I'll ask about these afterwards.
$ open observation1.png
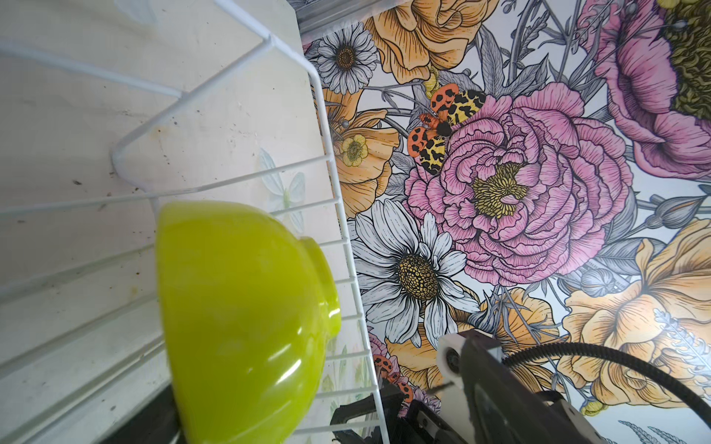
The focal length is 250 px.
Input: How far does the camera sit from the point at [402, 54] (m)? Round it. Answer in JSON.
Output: {"answer_m": 0.47}
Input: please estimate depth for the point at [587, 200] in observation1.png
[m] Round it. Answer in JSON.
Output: {"answer_m": 0.43}
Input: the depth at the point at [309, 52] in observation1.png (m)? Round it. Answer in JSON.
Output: {"answer_m": 0.51}
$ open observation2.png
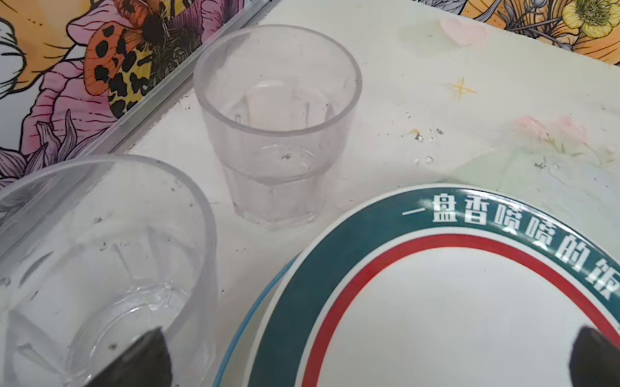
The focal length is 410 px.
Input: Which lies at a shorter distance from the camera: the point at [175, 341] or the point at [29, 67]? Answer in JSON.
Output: {"answer": "point at [175, 341]"}
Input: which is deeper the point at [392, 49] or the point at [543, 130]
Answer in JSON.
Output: {"answer": "point at [392, 49]"}
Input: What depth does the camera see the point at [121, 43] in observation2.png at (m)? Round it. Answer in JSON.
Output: {"answer_m": 0.34}
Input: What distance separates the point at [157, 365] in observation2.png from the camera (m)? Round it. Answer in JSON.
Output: {"answer_m": 0.10}
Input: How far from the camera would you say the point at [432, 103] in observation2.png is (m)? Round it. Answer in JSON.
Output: {"answer_m": 0.33}
